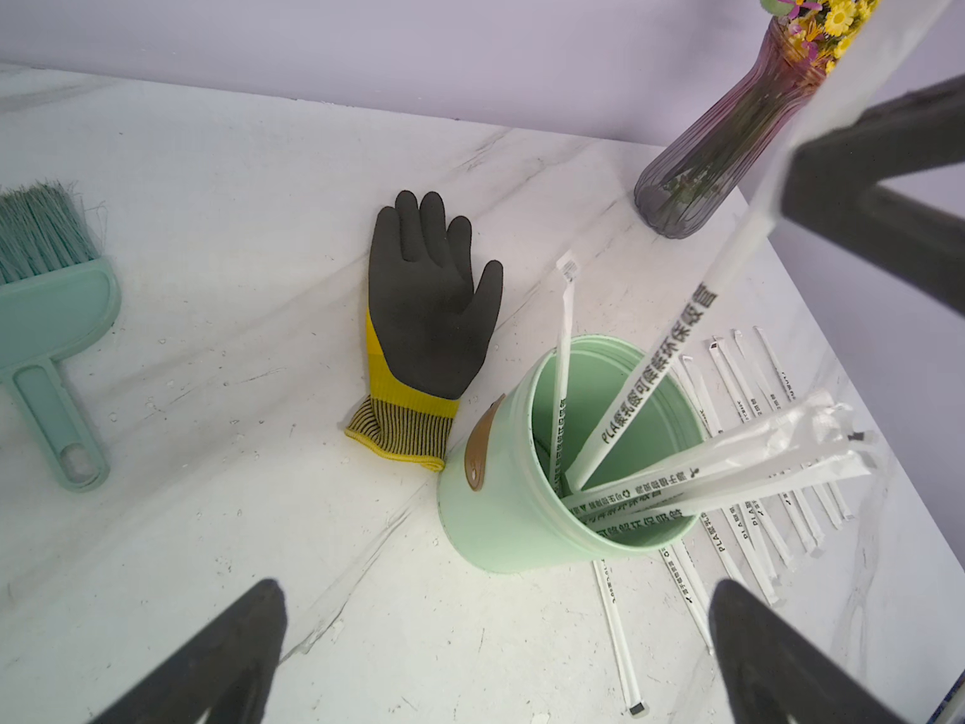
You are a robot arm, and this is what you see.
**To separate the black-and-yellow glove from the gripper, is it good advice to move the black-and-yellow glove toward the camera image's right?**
No

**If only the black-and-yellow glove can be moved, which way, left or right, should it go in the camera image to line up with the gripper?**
Right

